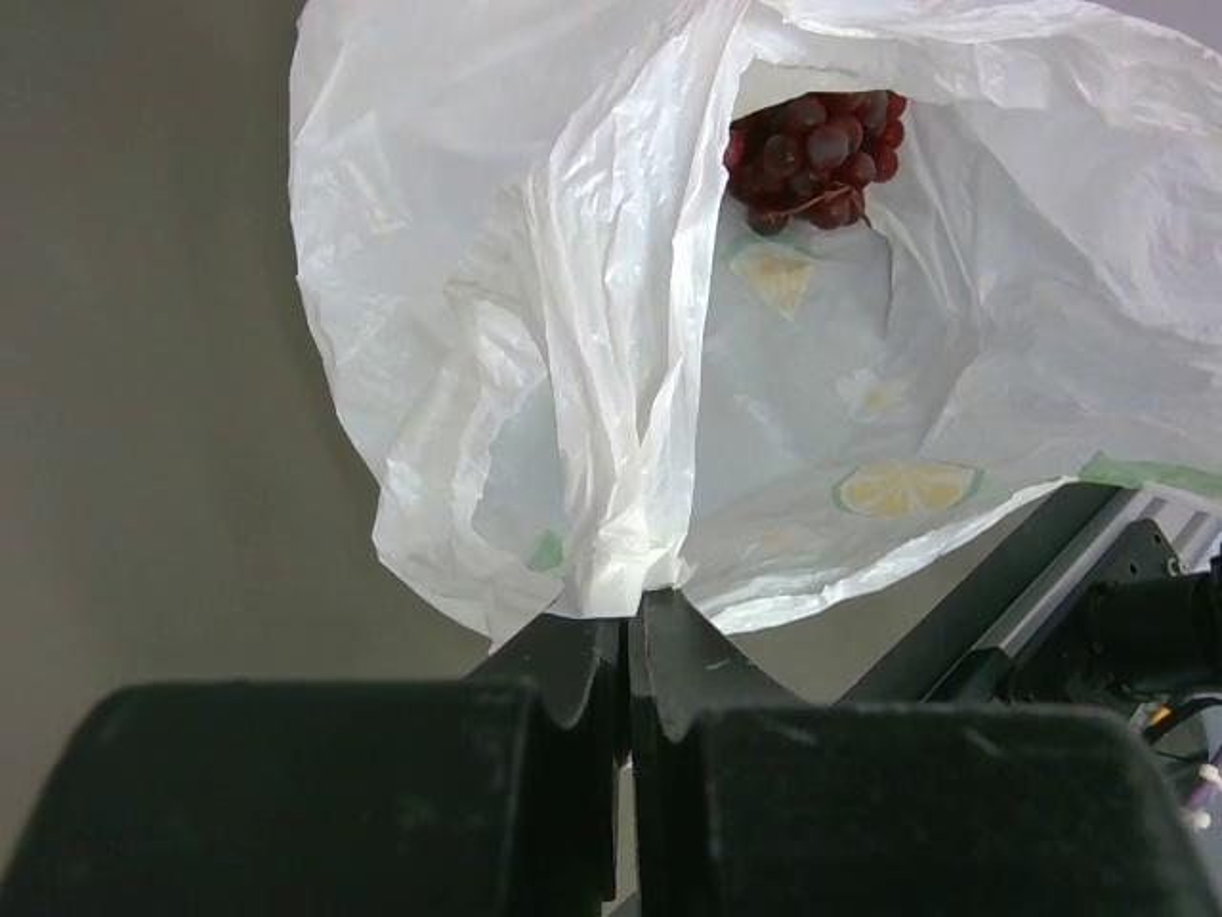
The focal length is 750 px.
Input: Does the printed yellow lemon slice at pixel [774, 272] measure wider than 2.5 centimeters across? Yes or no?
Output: yes
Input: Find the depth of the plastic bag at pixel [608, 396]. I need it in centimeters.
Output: The plastic bag at pixel [608, 396] sits about 11.7 centimeters away.
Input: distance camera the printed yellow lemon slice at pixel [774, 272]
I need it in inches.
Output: Around 16.3 inches.
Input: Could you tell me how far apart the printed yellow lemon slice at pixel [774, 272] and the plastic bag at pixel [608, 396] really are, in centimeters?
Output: Around 32.4 centimeters, point to point.
